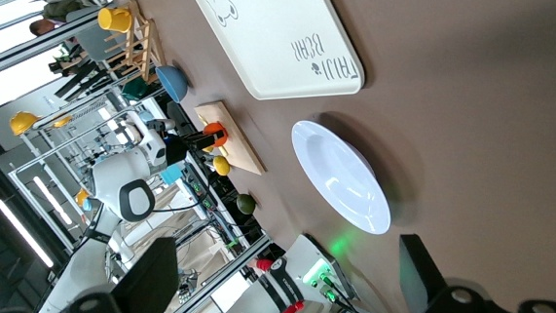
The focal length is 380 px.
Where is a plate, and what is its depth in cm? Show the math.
Location: (336, 169)
Endpoints: (293, 126), (390, 223)
Apparent size = √((390 - 293)² + (223 - 126)²) = 137 px
True size ≈ 21.5 cm
Depth = focal length × true size / apparent size = 380 × 21.5 / 137 = 59.6 cm
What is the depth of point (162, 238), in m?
0.14
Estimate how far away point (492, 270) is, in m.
0.47
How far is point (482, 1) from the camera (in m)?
0.29
